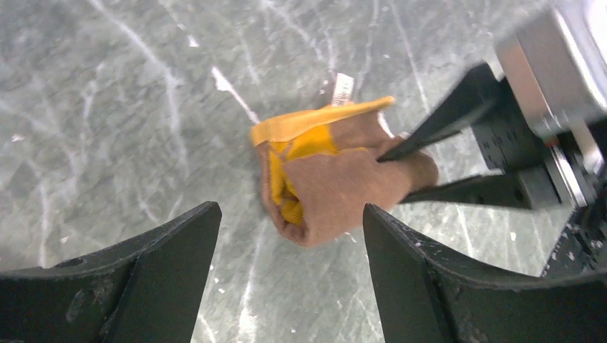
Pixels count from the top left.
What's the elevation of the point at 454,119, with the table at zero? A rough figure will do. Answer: 117mm
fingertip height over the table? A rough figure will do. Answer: 106mm
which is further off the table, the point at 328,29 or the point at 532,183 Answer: the point at 532,183
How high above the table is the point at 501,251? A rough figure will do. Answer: 0mm
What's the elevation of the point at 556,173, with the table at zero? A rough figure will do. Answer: 162mm
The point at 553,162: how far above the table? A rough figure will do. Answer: 162mm
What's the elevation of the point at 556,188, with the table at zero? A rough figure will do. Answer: 160mm
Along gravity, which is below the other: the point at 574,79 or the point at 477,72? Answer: the point at 477,72
